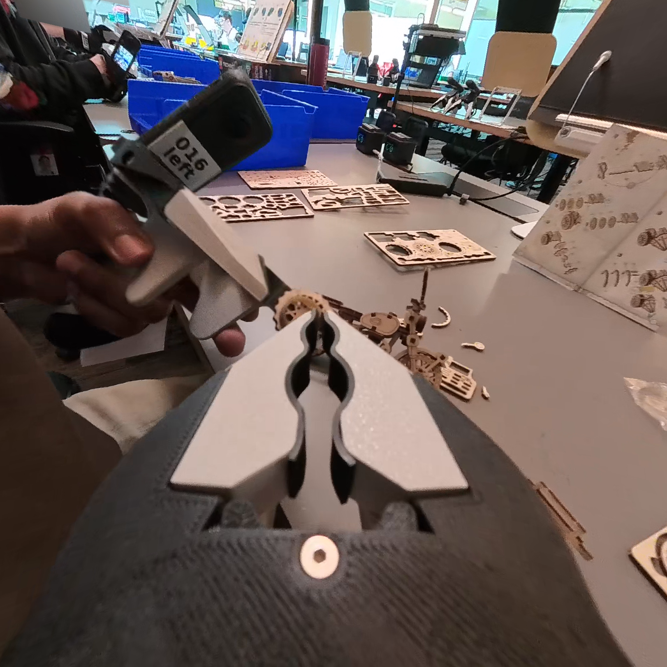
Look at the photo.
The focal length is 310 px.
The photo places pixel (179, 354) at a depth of one thousand eighty millimetres.
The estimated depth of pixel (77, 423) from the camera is one hundred eighty-seven millimetres.
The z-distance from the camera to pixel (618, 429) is two hundred forty-one millimetres.
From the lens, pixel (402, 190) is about six hundred fifteen millimetres away.
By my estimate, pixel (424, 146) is two thousand four hundred thirty-four millimetres from the camera.
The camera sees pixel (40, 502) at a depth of one hundred thirty-nine millimetres.
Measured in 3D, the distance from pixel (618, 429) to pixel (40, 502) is three hundred sixty-four millimetres.
